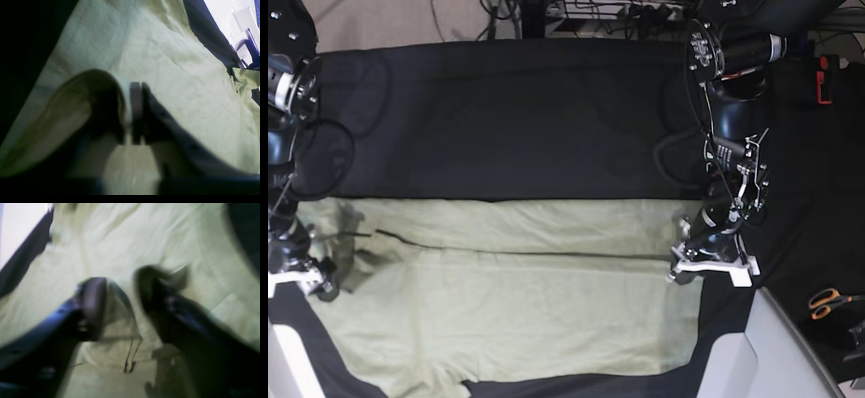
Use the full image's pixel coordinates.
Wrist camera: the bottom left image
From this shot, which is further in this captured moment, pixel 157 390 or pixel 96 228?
pixel 96 228

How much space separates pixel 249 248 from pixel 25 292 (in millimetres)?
495

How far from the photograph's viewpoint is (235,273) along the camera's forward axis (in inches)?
5.88

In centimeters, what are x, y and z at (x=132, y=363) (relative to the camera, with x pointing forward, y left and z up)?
(17.5, -0.3, -7.5)

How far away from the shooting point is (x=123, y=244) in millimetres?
240

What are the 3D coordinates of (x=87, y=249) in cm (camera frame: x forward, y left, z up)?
(29.0, 8.3, 10.0)

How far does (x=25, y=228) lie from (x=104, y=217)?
0.386 metres

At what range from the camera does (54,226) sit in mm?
381

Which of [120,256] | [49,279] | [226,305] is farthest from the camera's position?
[49,279]

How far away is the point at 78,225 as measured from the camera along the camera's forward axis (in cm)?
31.9

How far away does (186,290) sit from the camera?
17.1cm

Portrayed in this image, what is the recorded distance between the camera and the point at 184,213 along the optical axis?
0.624 feet

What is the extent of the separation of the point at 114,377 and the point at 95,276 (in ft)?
0.548

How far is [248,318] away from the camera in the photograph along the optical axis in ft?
0.452

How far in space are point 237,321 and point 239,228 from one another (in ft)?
0.317

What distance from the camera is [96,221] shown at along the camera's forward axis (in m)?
0.287

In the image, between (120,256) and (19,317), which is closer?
(120,256)
